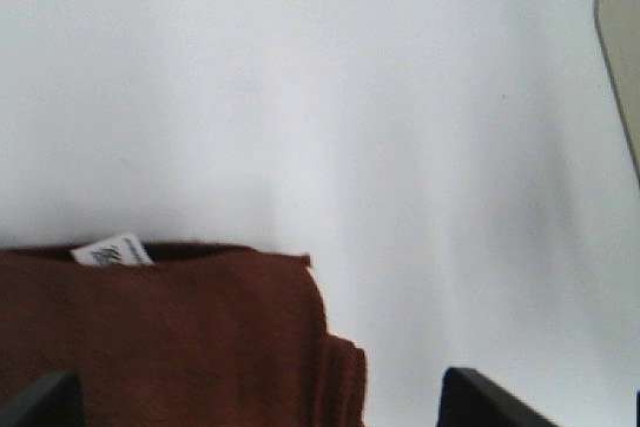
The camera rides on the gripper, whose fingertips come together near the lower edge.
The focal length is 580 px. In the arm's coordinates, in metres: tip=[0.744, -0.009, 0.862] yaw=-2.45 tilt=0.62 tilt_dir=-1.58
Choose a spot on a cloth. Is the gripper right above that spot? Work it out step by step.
Cloth: pixel (222, 392)
Going straight down, the gripper lands at: (141, 368)
Gap right in the image ≈ 0.031 m
Gap up in the image ≈ -0.009 m
Image right, in the arm's axes = (cos(yaw), sin(yaw)) = (cos(-2.45), sin(-2.45)) = (-0.770, -0.638)
Image up, in the arm's axes = (-sin(yaw), cos(yaw)) = (0.638, -0.770)
Move = gap right * image right + gap up * image up = 0.031 * (-0.770, -0.638) + (-0.009) * (0.638, -0.770) = (-0.030, -0.013) m
Target = tip + move = (0.744, -0.009) + (-0.030, -0.013) = (0.714, -0.022) m
Distance to move = sqrt((-0.030)^2 + (-0.013)^2) = 0.033 m
Lined up (within 0.02 m)? 0.033 >= 0.02, so no
